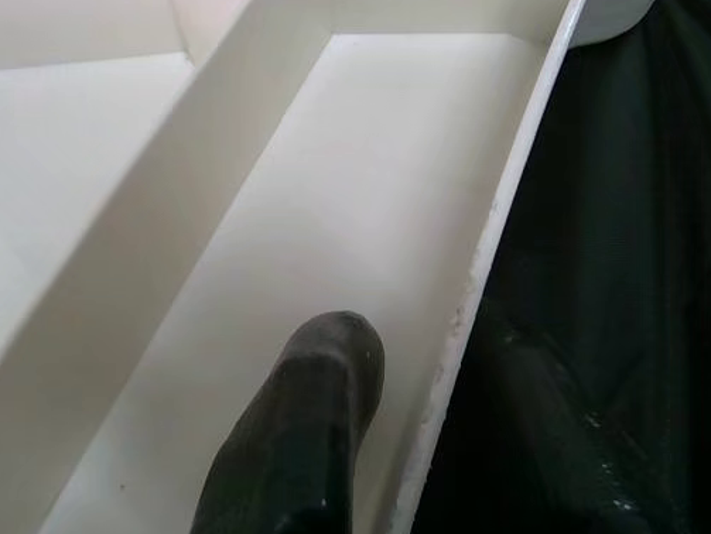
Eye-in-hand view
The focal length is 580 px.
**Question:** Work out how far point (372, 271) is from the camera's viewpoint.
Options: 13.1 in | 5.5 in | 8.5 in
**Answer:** 5.5 in

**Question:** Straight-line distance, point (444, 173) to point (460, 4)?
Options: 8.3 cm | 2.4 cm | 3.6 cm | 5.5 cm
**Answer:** 5.5 cm

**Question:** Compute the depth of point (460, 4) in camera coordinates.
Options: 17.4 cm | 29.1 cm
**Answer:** 17.4 cm

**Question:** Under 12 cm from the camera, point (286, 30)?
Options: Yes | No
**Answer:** No

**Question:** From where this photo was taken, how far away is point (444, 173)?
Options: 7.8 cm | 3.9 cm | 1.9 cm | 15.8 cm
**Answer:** 15.8 cm

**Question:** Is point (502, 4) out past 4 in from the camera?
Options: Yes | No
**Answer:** Yes

